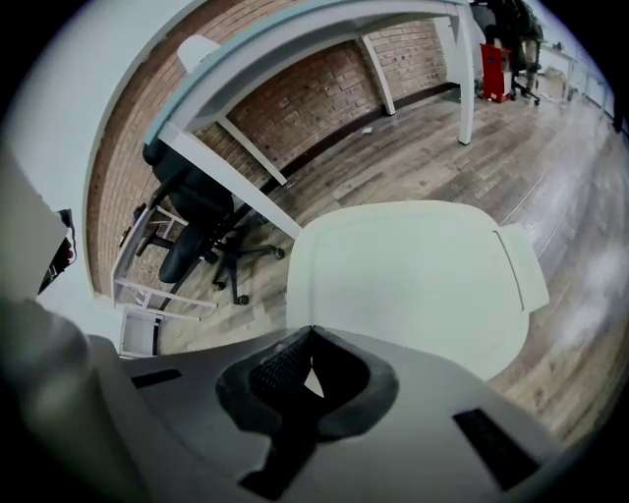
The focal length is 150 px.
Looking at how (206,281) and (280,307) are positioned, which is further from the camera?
(206,281)

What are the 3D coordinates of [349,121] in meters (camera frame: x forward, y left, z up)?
(0.929, -0.283, 1.055)

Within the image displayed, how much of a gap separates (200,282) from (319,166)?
1571 millimetres

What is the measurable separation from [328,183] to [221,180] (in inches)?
26.36

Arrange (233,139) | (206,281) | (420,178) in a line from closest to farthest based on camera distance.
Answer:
(420,178) → (233,139) → (206,281)

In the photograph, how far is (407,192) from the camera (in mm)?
598

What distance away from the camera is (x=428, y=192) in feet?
1.78

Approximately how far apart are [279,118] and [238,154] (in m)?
0.40

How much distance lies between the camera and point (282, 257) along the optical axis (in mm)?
824

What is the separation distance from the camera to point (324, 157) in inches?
40.85

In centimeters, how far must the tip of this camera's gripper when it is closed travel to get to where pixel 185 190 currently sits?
66.9

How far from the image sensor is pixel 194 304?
124.4 cm

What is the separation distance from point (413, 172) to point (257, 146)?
103.4 cm

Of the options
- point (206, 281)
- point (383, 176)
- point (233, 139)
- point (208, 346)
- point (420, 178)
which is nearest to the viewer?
point (420, 178)

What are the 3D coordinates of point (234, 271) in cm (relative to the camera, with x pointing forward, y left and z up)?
(85.5, 48.9, -10.6)

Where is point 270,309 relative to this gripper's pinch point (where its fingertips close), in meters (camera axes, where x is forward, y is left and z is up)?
(0.626, 0.215, -0.236)

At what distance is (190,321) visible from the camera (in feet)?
3.89

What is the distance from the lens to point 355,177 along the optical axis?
0.80 meters

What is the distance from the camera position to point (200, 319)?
108.2 cm

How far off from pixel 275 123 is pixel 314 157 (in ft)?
1.32

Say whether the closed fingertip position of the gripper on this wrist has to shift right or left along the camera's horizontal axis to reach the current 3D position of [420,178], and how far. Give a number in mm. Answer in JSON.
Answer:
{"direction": "right", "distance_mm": 523}

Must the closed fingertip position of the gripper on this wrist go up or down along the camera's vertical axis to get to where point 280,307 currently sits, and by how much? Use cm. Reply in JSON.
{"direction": "down", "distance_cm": 21.3}

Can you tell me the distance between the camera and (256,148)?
0.88 meters

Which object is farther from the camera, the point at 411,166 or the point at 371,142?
the point at 371,142

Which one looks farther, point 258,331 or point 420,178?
point 258,331

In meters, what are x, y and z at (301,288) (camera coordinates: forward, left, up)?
(0.135, 0.011, -0.031)

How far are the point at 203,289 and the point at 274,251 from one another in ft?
3.29
